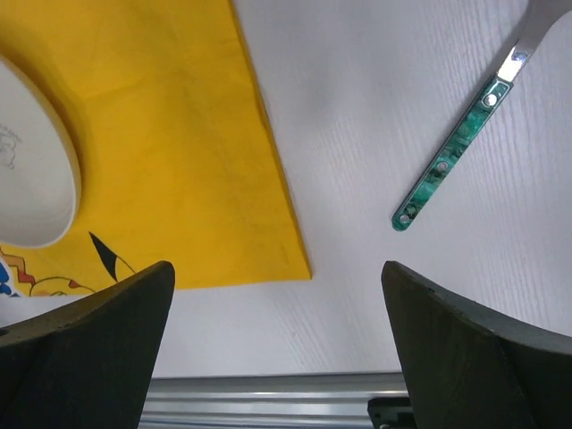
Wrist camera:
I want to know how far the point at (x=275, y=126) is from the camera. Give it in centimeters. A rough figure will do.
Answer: I'd say 25cm.
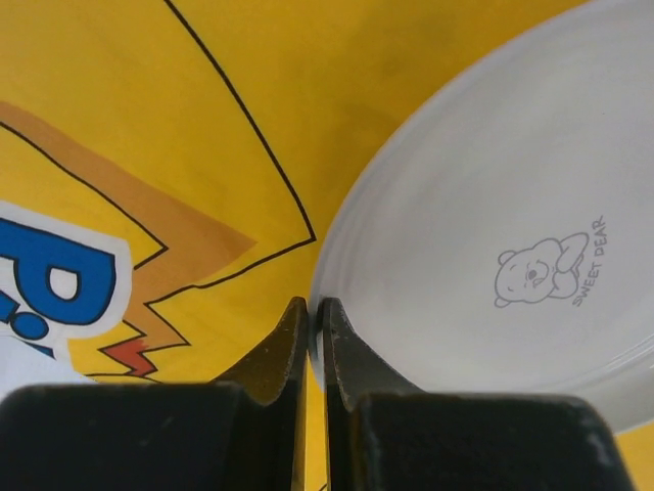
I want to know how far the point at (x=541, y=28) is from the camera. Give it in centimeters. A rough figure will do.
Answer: I'd say 12cm.
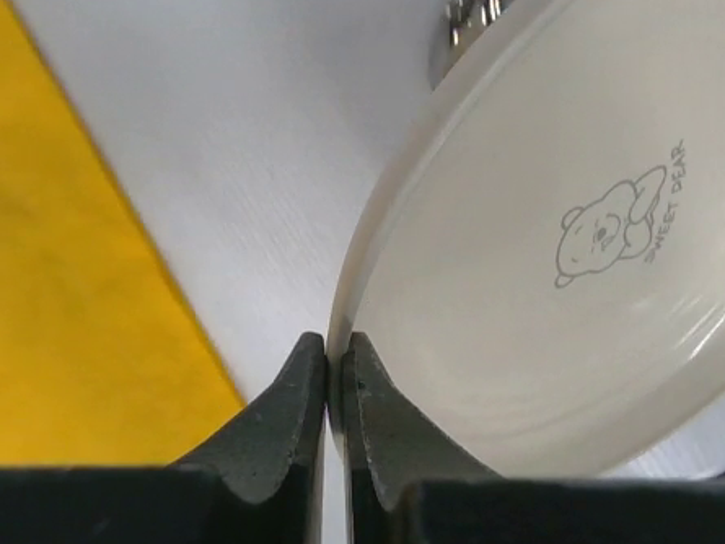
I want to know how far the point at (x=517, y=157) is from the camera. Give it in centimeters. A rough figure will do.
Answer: I'd say 14cm.
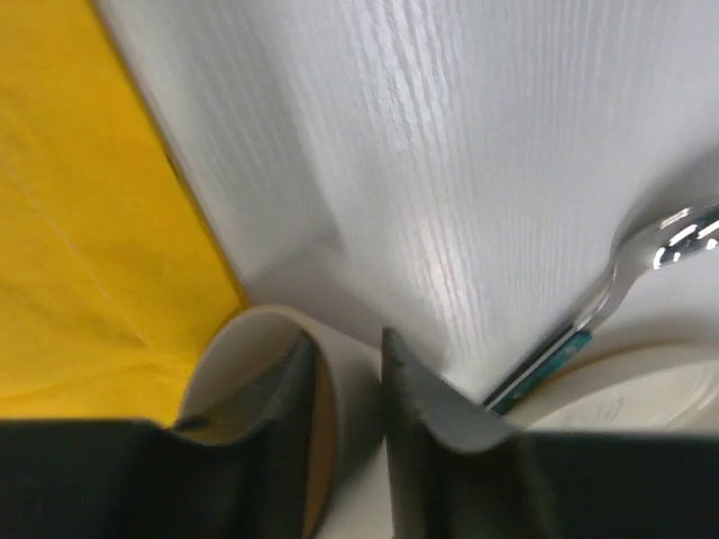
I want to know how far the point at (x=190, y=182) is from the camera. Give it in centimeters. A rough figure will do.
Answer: I'd say 13cm.
